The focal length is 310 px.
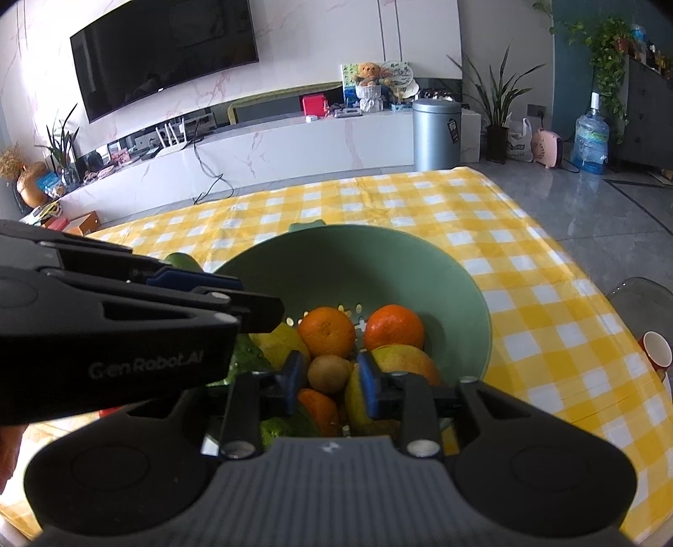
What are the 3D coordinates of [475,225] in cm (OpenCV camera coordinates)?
(19.1, -7.8, 38.4)

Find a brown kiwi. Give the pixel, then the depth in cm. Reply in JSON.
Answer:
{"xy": [329, 373], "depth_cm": 19.0}

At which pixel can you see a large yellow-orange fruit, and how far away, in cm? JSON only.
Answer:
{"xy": [400, 362], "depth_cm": 17.5}

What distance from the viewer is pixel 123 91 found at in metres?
1.361

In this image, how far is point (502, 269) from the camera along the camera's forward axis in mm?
313

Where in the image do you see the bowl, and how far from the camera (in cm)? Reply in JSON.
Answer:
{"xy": [463, 295], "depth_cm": 19.6}

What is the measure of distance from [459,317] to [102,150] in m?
2.518

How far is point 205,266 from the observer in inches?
15.20

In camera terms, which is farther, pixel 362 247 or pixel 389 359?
pixel 362 247

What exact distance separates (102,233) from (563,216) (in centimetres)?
169.3

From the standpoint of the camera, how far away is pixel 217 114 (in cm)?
166.4

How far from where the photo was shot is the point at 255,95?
5.290 feet

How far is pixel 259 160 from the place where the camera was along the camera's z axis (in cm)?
161.9

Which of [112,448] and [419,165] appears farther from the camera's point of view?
[419,165]

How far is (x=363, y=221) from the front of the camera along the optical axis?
422mm

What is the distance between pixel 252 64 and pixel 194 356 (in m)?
1.942

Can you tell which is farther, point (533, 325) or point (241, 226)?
point (241, 226)

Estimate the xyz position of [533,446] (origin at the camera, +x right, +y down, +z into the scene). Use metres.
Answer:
(0.043, 0.035, 0.050)

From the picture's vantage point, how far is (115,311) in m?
0.062

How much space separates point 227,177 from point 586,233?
6.086ft

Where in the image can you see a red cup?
(656, 351)
